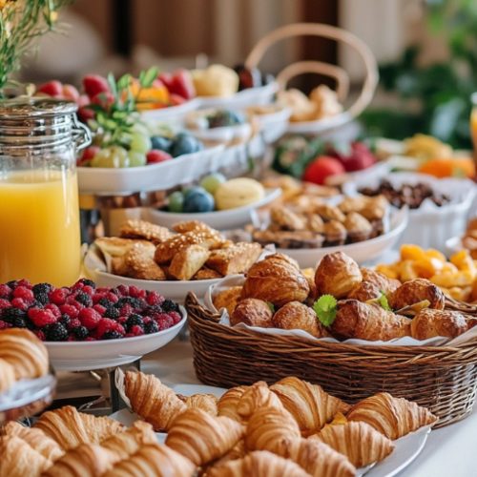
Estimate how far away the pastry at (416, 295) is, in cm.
171.6
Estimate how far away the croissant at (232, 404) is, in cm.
153.2
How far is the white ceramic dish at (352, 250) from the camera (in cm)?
213.6
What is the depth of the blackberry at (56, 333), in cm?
155.5
